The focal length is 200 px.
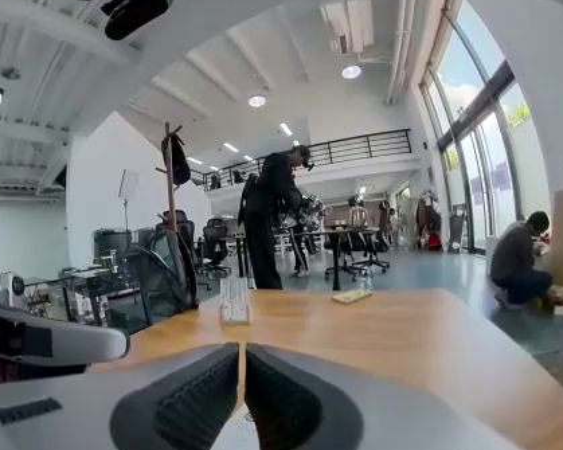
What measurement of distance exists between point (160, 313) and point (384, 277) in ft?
9.17

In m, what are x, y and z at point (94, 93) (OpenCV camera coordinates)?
(-1.952, -1.550, 1.477)

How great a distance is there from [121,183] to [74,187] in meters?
0.78

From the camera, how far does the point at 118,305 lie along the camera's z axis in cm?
185.4

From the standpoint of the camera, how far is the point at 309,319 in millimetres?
600

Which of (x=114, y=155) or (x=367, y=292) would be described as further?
(x=114, y=155)

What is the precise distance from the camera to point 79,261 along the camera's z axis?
1901mm

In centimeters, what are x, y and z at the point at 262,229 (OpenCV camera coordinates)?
(-15.5, 3.3, 169.9)

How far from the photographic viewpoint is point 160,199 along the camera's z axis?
3634 mm

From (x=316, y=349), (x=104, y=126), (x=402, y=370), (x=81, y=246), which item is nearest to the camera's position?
(x=402, y=370)

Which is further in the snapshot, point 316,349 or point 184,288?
point 184,288

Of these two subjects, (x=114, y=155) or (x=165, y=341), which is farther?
(x=114, y=155)

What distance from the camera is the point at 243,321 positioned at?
0.58m

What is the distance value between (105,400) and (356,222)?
6.227ft

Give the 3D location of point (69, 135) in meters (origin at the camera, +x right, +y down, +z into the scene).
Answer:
(-2.974, -1.442, 1.882)

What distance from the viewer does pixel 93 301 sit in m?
0.97

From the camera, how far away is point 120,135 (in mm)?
2751

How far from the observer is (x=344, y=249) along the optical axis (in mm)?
2858

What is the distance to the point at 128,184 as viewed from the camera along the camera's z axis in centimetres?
221.4

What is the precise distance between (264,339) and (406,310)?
45.5 cm

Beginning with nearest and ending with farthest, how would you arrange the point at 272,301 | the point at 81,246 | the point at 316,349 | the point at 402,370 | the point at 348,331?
1. the point at 402,370
2. the point at 316,349
3. the point at 348,331
4. the point at 272,301
5. the point at 81,246

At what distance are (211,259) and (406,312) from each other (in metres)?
3.65

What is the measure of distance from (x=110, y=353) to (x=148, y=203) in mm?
4017
